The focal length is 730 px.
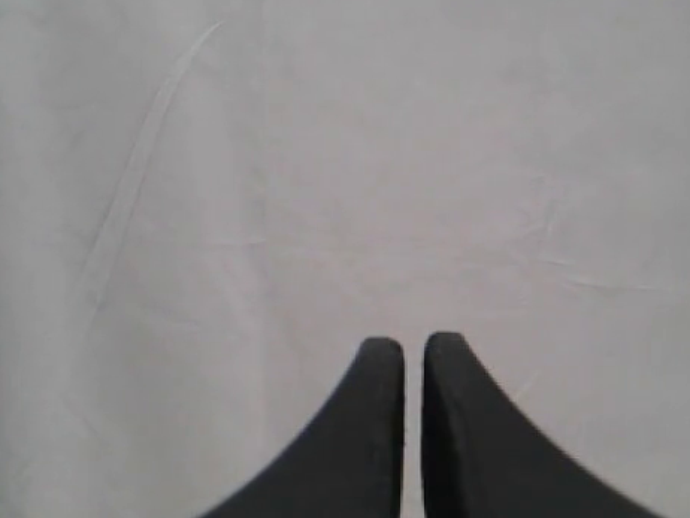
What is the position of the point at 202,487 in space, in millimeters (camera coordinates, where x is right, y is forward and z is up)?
(-139, 748, -223)

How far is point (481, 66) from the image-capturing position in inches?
27.27

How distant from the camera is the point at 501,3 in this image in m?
0.682

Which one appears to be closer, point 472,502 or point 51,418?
point 472,502

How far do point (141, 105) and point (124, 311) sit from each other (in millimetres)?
201

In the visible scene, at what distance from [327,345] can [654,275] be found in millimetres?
323

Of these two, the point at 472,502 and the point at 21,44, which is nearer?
the point at 472,502

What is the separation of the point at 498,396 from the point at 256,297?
64.1 centimetres

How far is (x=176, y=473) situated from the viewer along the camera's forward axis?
2.458 feet

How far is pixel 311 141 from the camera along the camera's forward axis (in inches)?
28.00

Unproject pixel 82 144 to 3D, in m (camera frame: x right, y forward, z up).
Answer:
(-0.253, 0.726, 0.112)

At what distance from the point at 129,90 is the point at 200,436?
34.4 cm

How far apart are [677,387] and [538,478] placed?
702mm

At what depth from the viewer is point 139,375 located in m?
0.743

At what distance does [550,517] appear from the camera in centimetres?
6.5

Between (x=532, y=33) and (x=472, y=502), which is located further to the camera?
(x=532, y=33)

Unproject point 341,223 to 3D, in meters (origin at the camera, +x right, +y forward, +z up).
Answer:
(-0.004, 0.715, 0.035)

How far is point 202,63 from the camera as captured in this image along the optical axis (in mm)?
710

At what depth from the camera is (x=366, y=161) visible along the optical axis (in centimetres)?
70.9

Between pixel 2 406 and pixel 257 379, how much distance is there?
0.252 meters

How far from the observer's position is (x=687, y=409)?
698mm
